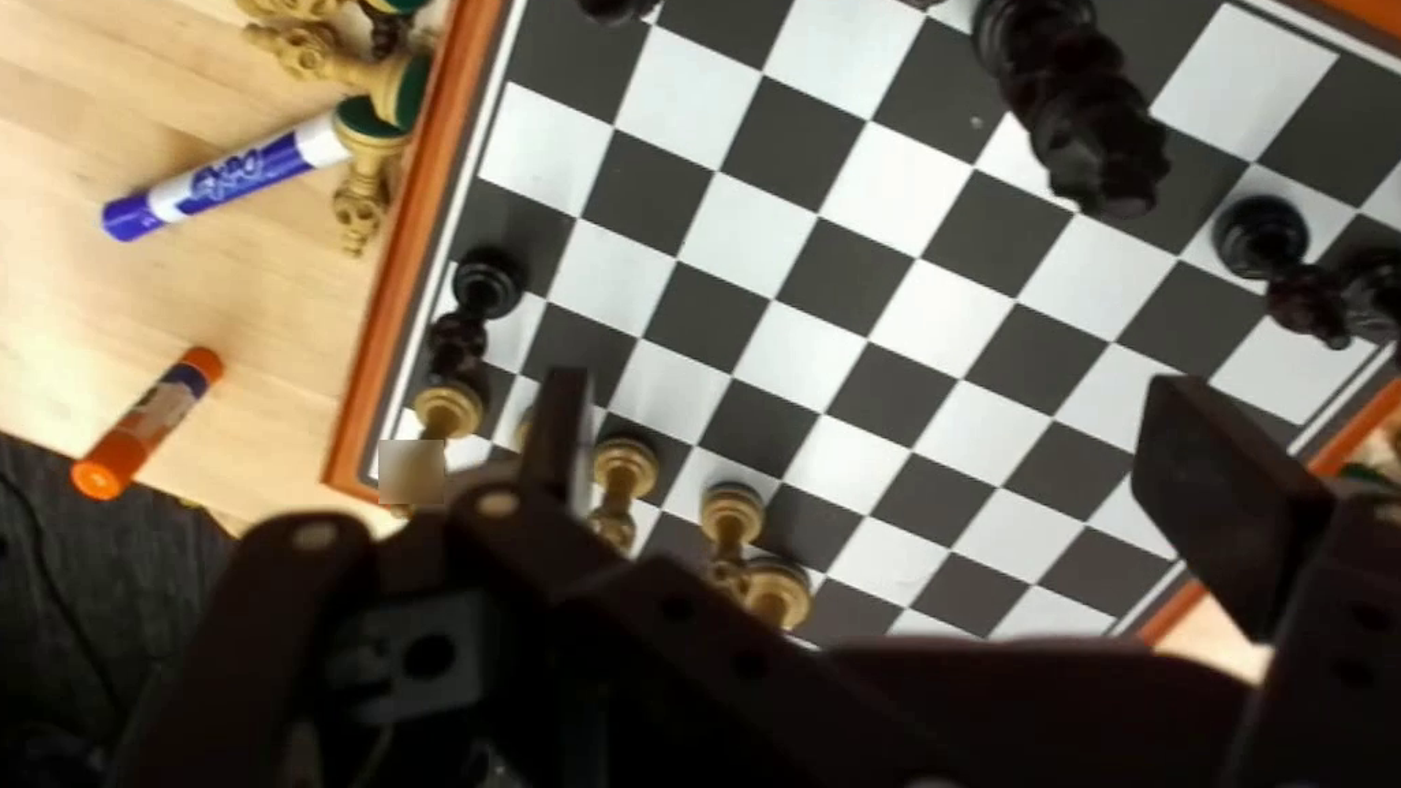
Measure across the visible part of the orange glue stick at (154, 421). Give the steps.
True span ≈ 8.2 cm
Opposite edges: (82, 494), (219, 357)
Apparent span = √((219 − 82)² + (494 − 357)²) = 194 px
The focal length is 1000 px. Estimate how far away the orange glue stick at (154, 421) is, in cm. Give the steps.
Distance = focal length × true span ÷ apparent span = 1000 × 8.2 ÷ 194 = 42.3 cm
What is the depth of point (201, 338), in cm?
44.9
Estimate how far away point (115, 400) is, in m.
0.475
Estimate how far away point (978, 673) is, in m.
0.091
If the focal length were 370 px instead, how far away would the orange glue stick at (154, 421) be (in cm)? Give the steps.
Distance = focal length × true span ÷ apparent span = 370 × 8.2 ÷ 194 = 15.6 cm
